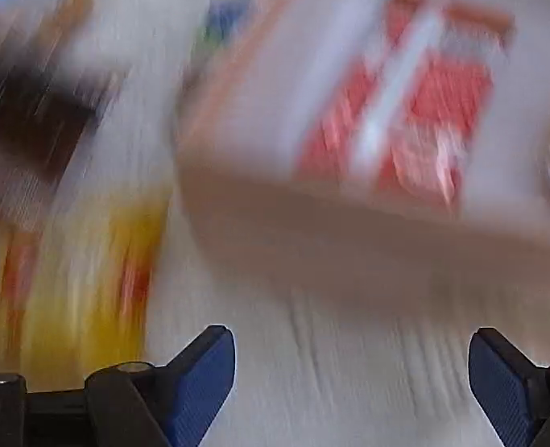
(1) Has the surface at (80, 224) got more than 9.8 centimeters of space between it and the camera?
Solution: yes
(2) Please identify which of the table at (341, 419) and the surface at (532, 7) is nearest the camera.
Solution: The closer one is the table at (341, 419).
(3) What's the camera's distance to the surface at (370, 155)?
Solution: Maybe 23.0 centimeters.
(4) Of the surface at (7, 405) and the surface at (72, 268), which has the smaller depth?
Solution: The surface at (7, 405) is closer.
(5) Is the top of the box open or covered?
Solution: Open at the top
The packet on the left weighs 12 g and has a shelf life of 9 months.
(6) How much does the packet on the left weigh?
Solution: The packet on the left weighs 12 g.
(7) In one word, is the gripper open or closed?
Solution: Open
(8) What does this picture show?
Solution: A blurry view past two dark gripper fingers shows a pale surface with a box holding red and white items, a yellow and red packet, and a dark brown item.
